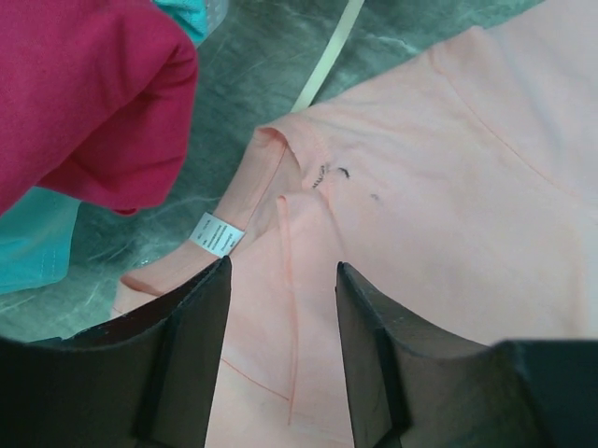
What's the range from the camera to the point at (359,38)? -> 292 millimetres
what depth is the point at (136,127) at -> 172 millimetres
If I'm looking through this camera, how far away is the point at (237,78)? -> 292 millimetres
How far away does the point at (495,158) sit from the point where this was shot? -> 281 millimetres
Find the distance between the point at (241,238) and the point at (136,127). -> 127 millimetres
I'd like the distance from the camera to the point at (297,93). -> 290 millimetres
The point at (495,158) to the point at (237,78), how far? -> 212 millimetres
